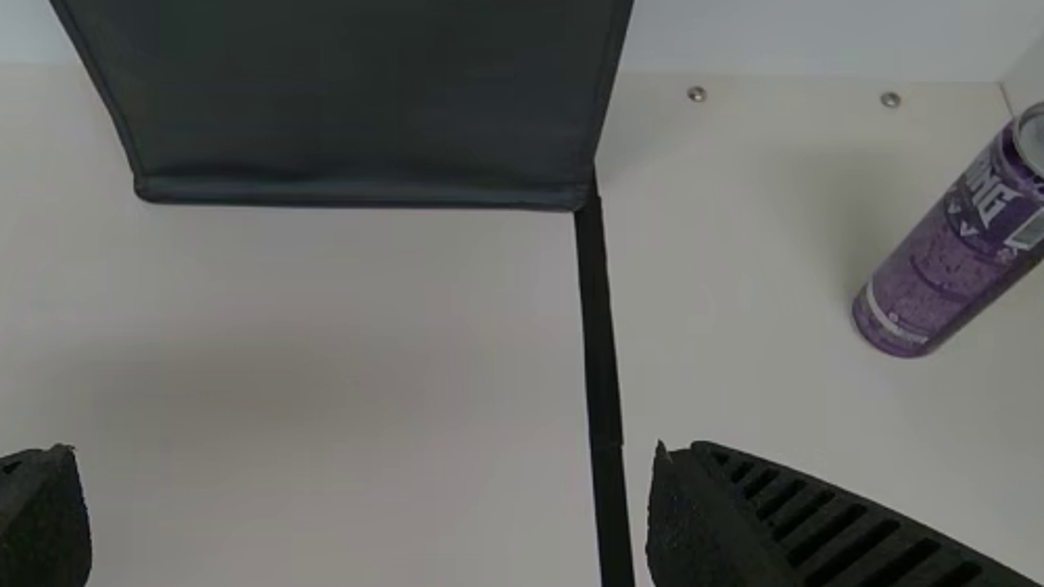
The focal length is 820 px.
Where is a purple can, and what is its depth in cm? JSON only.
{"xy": [967, 239], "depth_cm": 40.5}
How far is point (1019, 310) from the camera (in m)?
0.515
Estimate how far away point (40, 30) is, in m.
0.573
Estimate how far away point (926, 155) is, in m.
0.568
